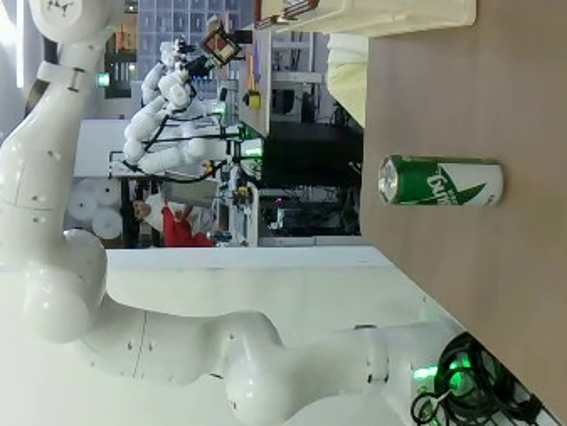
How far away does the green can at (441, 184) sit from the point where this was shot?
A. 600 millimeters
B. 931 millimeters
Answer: A.
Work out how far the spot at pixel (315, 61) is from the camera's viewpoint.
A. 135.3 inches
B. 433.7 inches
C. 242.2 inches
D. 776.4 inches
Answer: A.
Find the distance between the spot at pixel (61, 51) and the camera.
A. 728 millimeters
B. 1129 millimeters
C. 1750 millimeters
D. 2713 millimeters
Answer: A.
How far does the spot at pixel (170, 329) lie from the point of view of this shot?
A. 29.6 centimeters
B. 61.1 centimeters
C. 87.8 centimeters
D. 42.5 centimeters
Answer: C.
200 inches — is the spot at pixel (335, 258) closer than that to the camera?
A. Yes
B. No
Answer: A.
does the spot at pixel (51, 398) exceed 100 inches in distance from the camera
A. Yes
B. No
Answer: B.
